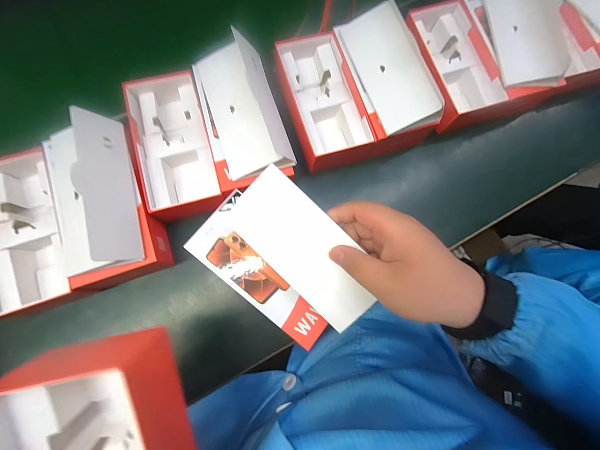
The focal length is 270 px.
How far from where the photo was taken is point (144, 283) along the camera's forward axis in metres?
0.354

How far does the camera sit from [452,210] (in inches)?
16.08

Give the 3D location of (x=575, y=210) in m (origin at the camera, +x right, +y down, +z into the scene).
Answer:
(0.733, -0.039, 0.720)

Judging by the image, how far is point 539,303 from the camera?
0.209m

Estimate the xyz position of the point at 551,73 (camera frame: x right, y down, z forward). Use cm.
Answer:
(35.0, -21.0, 37.6)

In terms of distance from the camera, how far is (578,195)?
2.366 ft

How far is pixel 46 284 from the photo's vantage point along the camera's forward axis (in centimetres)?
33.4

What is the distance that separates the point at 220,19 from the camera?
3.400 ft

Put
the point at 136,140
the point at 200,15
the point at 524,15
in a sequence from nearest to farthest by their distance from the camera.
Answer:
the point at 136,140, the point at 524,15, the point at 200,15

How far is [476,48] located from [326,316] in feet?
1.486

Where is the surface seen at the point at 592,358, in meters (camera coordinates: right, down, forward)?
(0.216, 0.099, 0.200)

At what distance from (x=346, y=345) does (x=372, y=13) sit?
1.488 feet

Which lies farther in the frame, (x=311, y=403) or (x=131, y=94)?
(x=131, y=94)

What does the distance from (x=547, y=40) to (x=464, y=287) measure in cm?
40.8

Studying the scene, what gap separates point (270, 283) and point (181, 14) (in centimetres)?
121.9

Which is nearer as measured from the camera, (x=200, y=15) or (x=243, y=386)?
(x=243, y=386)

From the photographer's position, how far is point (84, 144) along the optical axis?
0.925 feet

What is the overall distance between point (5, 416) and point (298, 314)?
0.222 meters

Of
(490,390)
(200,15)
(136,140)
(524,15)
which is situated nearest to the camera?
(136,140)

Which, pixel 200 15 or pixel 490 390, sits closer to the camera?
pixel 490 390

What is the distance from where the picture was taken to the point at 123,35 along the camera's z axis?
100.3 cm

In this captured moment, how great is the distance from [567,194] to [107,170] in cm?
103.8

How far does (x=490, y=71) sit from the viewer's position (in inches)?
15.69
